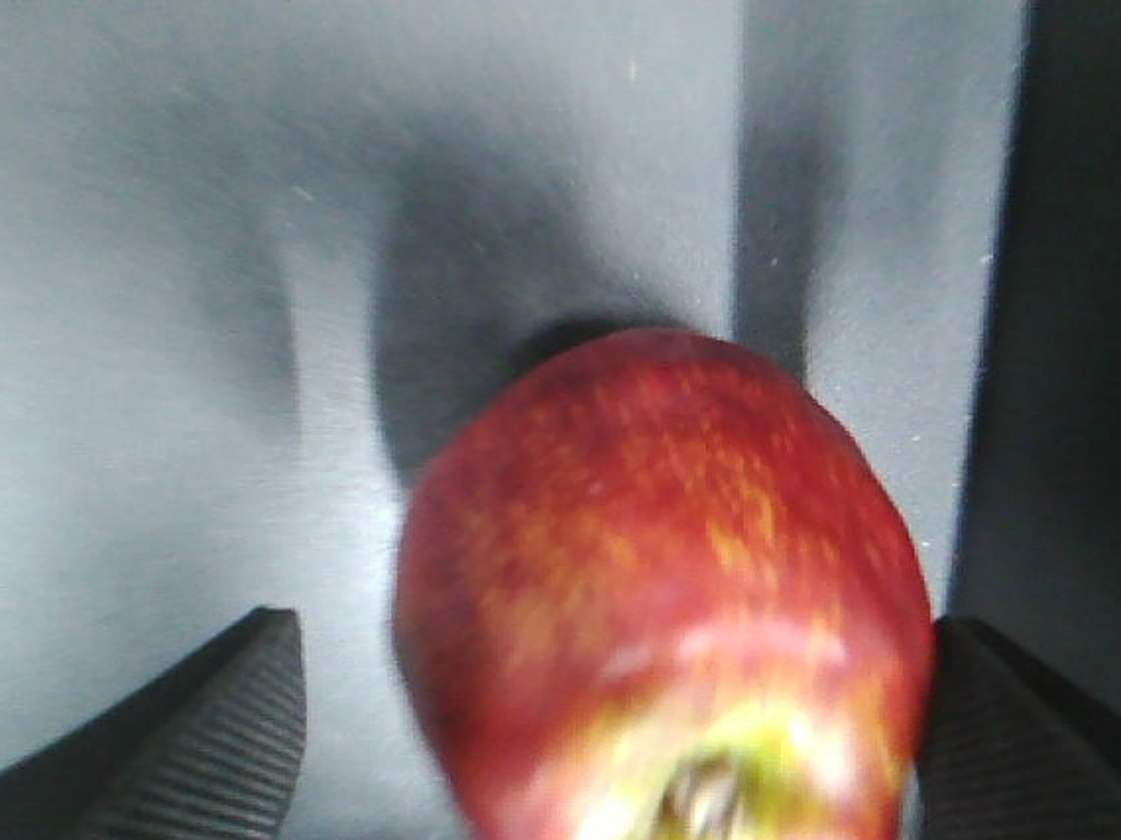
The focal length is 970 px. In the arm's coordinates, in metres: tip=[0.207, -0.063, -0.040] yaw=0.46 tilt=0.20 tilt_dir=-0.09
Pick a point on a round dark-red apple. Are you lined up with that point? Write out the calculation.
Round dark-red apple: at (663, 618)
Going straight down, the gripper lands at: (627, 685)
Offset right in the picture ≈ 0.001 m
Offset up in the picture ≈ 0.022 m
Picture right, in the arm's axes = (cos(yaw), sin(yaw)) = (cos(0.46), sin(0.46)) = (0.896, 0.444)
Picture up, in the arm's axes = (-sin(yaw), cos(yaw)) = (-0.444, 0.896)
Move = offset right × picture right + offset up × picture up = 0.001 × (0.896, 0.444) + 0.022 × (-0.444, 0.896) = (-0.009, 0.020) m
New position = tip + move = (0.207, -0.063) + (-0.009, 0.020) = (0.198, -0.043) m
Length of the move = √((-0.009)² + 0.020²) = 0.022 m
Lined up (within 0.02 m)? 0.022 ≥ 0.02, so no
